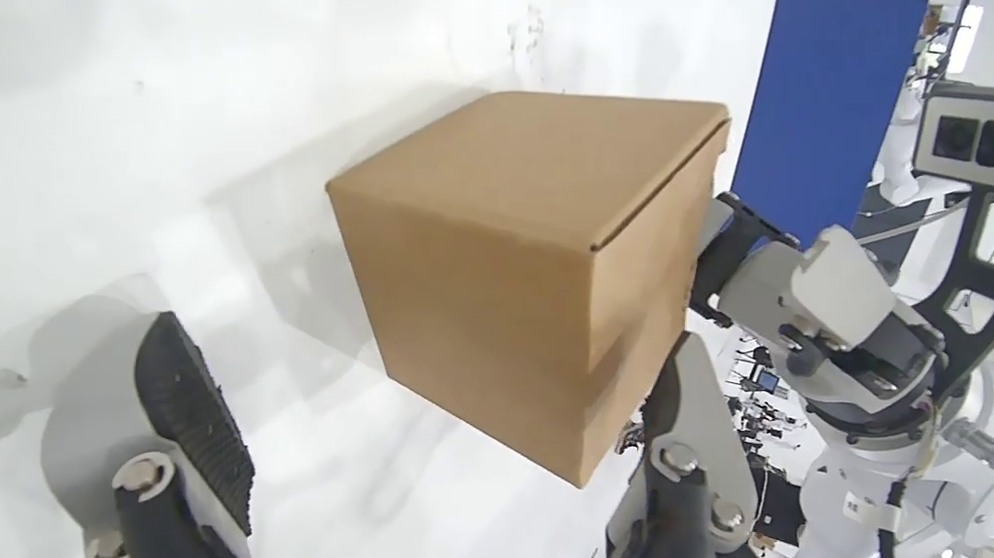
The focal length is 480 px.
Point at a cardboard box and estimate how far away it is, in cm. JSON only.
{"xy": [522, 242], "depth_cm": 9.0}
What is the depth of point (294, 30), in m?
0.108
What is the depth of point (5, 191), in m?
0.078
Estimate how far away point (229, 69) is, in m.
0.100
